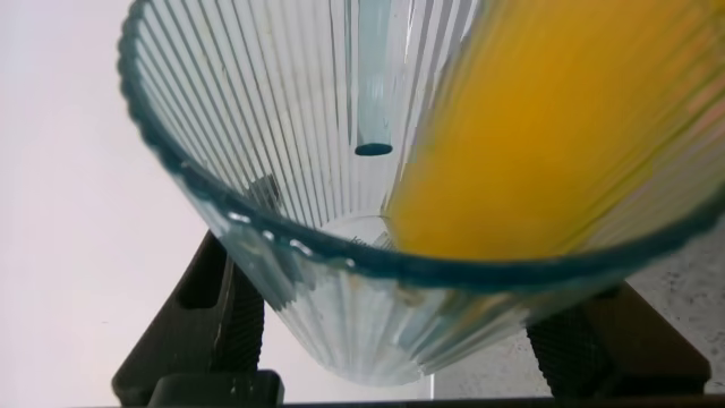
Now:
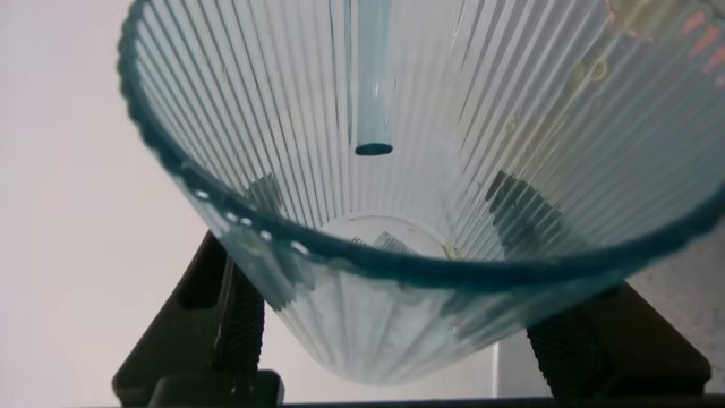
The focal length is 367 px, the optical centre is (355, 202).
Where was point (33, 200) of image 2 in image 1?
out of view
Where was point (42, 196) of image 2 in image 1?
out of view
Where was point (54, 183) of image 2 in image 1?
out of view
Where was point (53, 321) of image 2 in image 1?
out of view
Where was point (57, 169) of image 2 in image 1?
out of view
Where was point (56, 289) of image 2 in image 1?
out of view
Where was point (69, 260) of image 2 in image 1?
out of view
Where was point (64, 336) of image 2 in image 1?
out of view
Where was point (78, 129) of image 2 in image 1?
out of view
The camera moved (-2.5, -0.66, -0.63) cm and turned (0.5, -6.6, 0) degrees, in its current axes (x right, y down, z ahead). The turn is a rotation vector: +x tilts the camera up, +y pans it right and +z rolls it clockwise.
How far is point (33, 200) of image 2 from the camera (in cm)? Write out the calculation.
Same point in image 1: out of view, so can't triangulate
Estimated depth ≈ 39.4 cm
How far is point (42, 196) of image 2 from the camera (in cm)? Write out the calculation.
Same point in image 1: out of view, so can't triangulate
Estimated depth ≈ 39.4 cm
